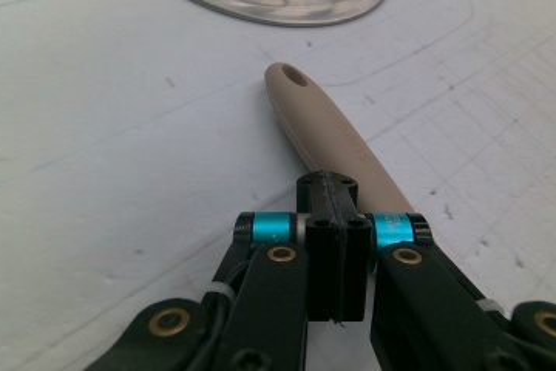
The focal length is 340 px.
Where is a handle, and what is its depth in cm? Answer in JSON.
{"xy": [331, 147], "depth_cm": 9.9}
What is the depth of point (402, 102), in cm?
14.7
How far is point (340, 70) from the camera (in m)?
0.149
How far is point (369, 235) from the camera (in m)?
0.070
